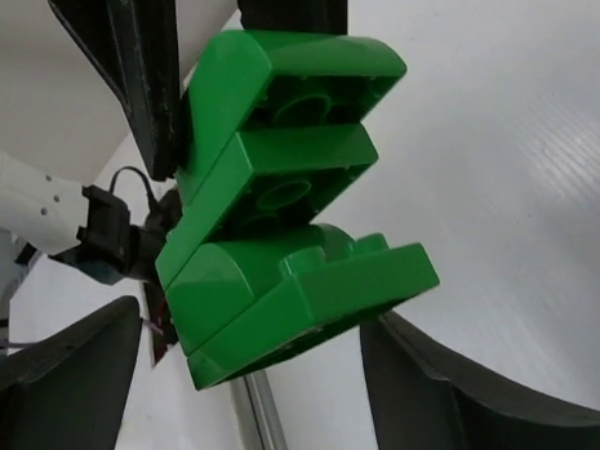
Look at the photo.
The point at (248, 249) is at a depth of 10.3 centimeters.
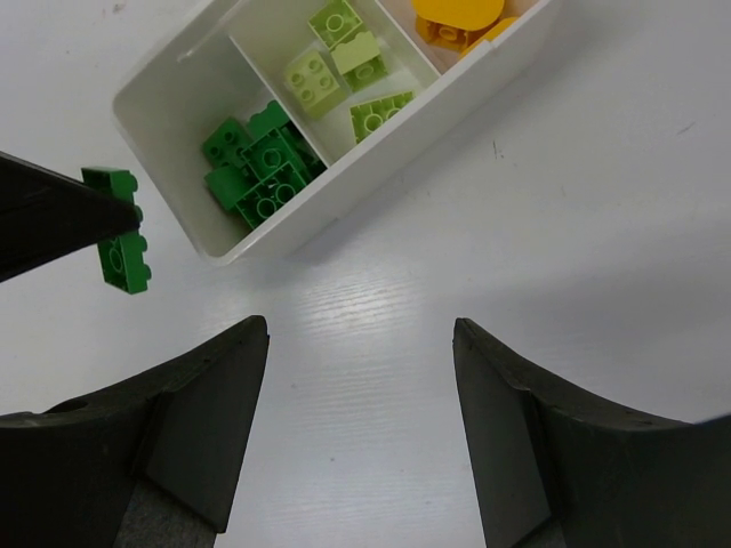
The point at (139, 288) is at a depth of 23.8 centimeters.
